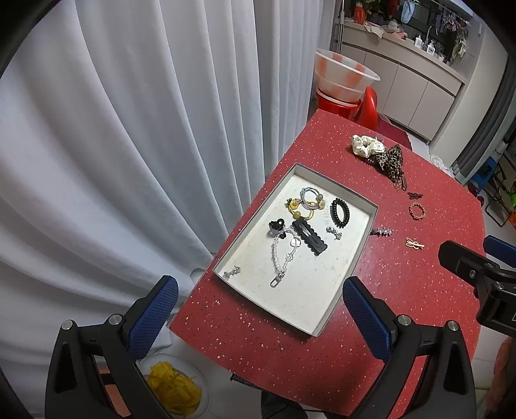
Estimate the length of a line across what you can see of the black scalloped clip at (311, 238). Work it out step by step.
Real span: about 8.0 cm
Edges: (295, 220), (322, 251)
Span in pixels = sqrt((322 - 295)^2 + (251 - 220)^2) = 41 px
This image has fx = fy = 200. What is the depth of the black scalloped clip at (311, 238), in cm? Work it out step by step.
Depth = focal length * real span / span in pixels = 200 * 8.0 / 41 = 39.0 cm
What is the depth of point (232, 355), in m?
0.282
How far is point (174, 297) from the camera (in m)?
0.102
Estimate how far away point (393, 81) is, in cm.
106.6
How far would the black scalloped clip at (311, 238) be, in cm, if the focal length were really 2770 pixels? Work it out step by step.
Depth = focal length * real span / span in pixels = 2770 * 8.0 / 41 = 540.5 cm
